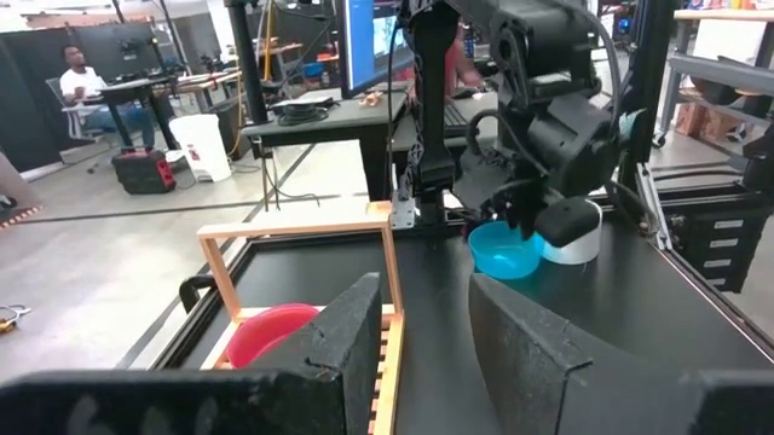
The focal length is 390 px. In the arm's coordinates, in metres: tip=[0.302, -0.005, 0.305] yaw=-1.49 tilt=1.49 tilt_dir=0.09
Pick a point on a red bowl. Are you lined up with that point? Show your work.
Red bowl: pixel (271, 332)
Where the gripper would land, going straight down: below the picture
Error right in the picture ~ -0.191 m
Error up in the picture ~ 0.292 m
Picture right, in the arm's axes = (cos(yaw), sin(yaw)) = (cos(-1.49), sin(-1.49)) = (0.081, -0.997)
Picture up, in the arm's axes = (-sin(yaw), cos(yaw)) = (0.997, 0.081)
Move = error right * picture right + error up * picture up = -0.191 * (0.081, -0.997) + 0.292 * (0.997, 0.081) = (0.276, 0.214) m
New position = tip + move = (0.302, -0.005) + (0.276, 0.214) = (0.578, 0.209) m
Distance to move = sqrt(0.276**2 + 0.214**2) = 0.349 m
Lined up (within 0.02 m)? 0.349 >= 0.02, so no
